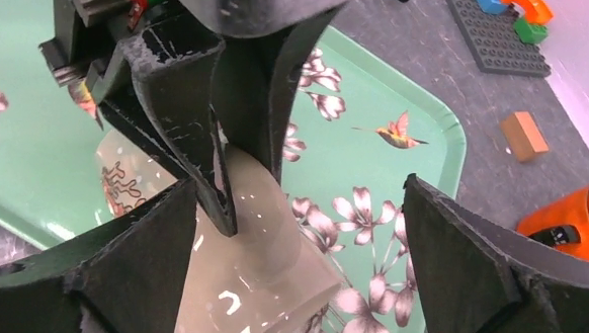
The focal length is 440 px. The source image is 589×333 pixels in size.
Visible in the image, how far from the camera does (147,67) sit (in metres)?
0.095

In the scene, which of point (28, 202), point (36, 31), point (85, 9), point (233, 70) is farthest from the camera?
point (36, 31)

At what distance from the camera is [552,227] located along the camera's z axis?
1.218ft

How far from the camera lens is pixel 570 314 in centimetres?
5.7

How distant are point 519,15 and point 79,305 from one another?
66.9 centimetres

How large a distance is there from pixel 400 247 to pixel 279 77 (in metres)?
0.249

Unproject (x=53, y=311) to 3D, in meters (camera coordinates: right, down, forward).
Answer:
(-0.036, 0.021, 0.066)

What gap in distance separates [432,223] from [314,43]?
0.069 metres

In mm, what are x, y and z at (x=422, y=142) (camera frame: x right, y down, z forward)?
(126, -24, 425)

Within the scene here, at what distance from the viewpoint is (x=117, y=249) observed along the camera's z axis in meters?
0.089

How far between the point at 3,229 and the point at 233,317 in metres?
0.165

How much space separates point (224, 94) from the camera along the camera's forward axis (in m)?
0.175

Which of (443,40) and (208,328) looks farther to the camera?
(443,40)

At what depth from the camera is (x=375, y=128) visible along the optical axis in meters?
0.409

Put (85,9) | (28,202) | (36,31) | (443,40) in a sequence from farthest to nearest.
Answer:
(443,40)
(36,31)
(28,202)
(85,9)

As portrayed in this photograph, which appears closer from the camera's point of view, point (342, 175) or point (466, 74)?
point (342, 175)

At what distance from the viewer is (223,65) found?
0.540 ft

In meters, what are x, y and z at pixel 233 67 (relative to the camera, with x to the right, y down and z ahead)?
(-0.022, -0.037, 0.160)

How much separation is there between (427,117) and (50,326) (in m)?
0.422

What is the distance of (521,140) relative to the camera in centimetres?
46.8

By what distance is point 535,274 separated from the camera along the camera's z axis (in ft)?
0.227

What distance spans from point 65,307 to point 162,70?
0.170ft

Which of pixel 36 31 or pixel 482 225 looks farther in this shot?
pixel 36 31
